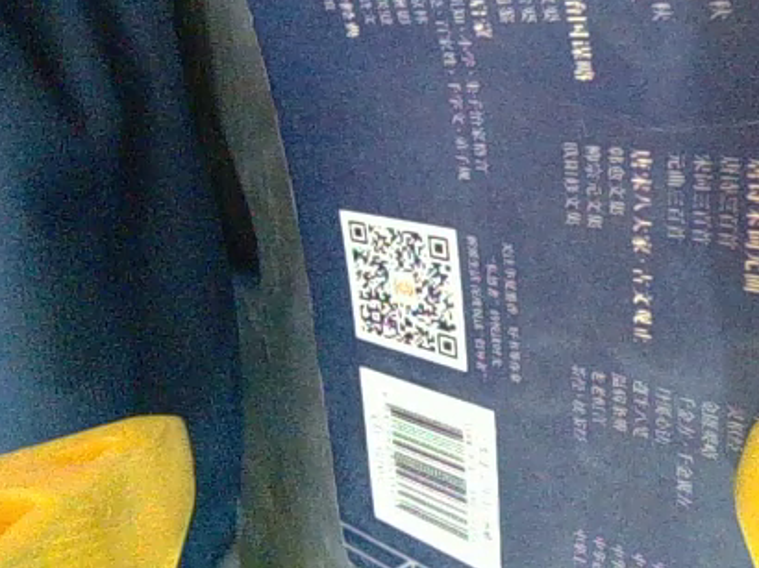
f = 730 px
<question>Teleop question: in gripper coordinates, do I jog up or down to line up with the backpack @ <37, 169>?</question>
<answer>up</answer>
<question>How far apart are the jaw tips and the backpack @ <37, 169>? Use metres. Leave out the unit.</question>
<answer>0.085</answer>
